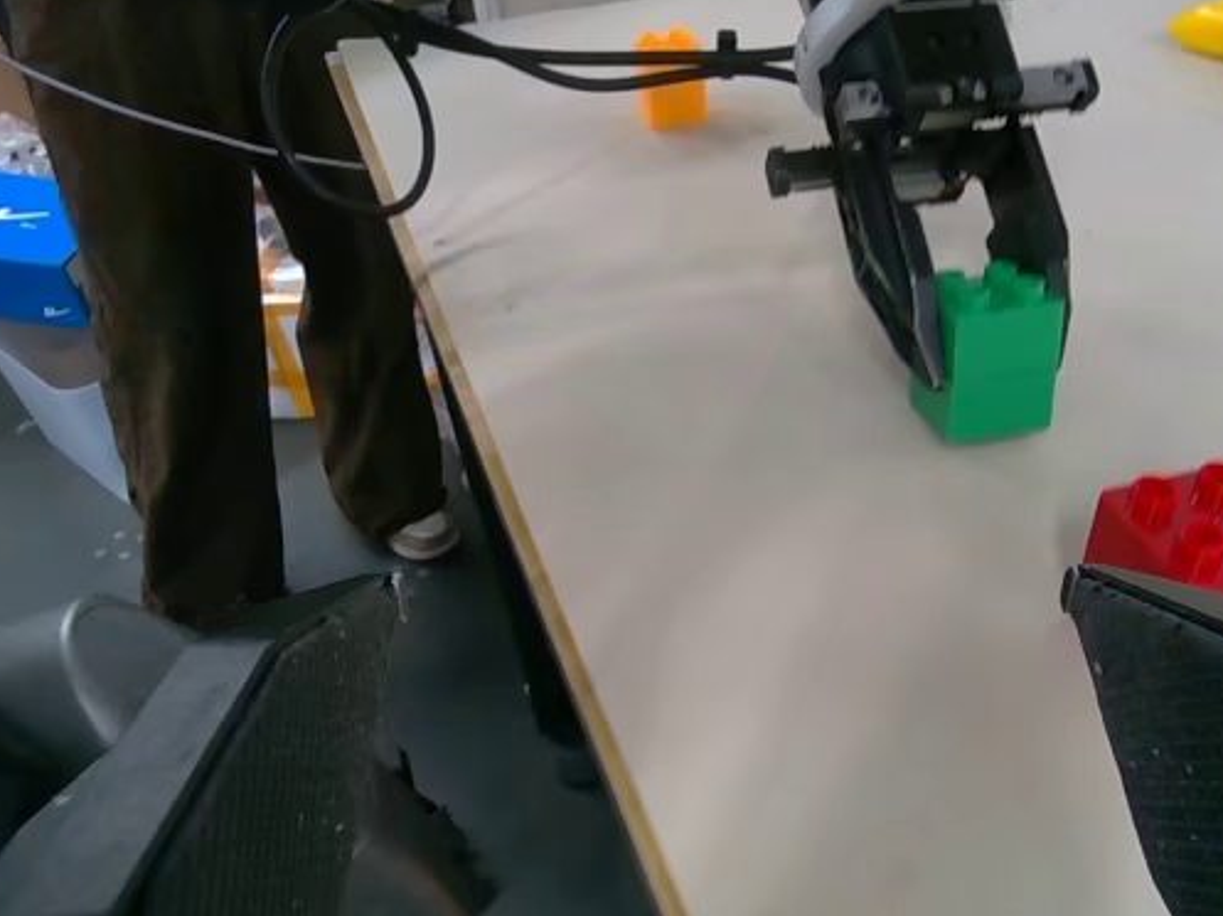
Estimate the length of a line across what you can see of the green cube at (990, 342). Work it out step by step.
Real span ~ 4.9 cm
Opposite edges: (976, 442), (1001, 264)
Apparent span = sqrt((1001 - 976)**2 + (442 - 264)**2) = 180 px
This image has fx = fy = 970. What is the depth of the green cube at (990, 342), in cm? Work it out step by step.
Depth = focal length * real span / apparent span = 970 * 4.9 / 180 = 26.4 cm
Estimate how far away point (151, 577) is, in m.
1.105
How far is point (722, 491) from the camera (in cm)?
27.3
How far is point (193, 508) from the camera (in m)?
1.075
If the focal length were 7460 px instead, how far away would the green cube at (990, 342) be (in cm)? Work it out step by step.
Depth = focal length * real span / apparent span = 7460 * 4.9 / 180 = 203.1 cm
